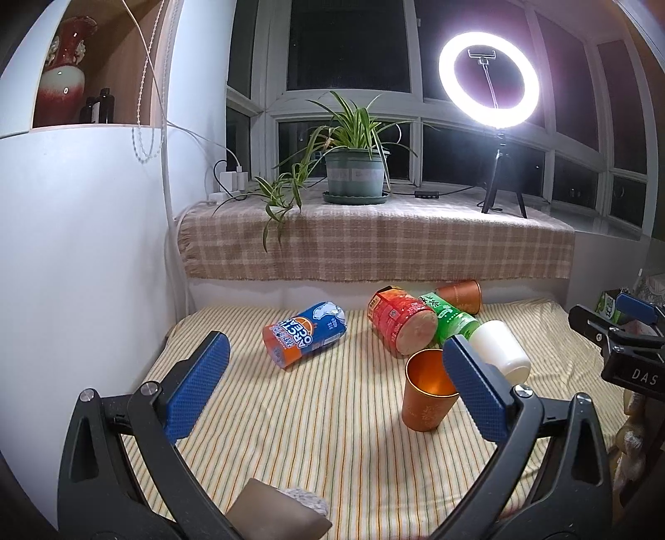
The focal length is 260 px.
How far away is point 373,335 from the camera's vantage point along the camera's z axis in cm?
43.1

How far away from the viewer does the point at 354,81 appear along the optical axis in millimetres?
991

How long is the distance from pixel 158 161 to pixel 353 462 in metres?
0.584

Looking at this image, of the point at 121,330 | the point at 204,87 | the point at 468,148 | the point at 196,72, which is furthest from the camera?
the point at 468,148

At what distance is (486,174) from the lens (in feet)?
3.721

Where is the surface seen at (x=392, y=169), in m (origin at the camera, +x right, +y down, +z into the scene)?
(0.288, -0.459, 1.171)

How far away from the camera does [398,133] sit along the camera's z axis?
3.586ft

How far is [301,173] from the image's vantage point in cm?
42.0

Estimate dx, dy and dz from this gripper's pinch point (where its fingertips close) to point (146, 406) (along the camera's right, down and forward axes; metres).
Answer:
(-0.056, 0.008, -0.078)

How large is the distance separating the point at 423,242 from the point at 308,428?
0.367 m

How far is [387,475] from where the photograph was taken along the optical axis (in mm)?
194

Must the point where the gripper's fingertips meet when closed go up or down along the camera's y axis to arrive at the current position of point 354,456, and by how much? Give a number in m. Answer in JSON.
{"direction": "down", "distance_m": 0.176}

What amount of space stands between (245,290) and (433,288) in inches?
15.32

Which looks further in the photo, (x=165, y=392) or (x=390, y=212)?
(x=390, y=212)

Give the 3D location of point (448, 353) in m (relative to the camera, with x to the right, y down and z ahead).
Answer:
(0.049, 0.038, 0.096)

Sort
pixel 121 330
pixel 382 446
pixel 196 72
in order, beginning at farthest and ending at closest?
pixel 196 72 > pixel 121 330 > pixel 382 446

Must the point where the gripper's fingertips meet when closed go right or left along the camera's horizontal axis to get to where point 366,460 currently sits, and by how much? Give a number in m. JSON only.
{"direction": "right", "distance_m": 0.037}

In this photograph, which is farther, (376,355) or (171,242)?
(171,242)

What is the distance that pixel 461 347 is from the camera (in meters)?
0.089

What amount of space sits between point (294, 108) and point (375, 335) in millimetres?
1068

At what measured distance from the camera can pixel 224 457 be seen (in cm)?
20.5

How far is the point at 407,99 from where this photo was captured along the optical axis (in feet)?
3.269

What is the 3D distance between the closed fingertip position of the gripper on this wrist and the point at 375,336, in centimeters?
32.0

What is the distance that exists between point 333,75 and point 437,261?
41.21 inches

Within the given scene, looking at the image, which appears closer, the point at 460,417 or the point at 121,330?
the point at 460,417

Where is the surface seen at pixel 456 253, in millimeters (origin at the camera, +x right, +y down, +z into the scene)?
(244, -19, 465)

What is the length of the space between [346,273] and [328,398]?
0.795 ft
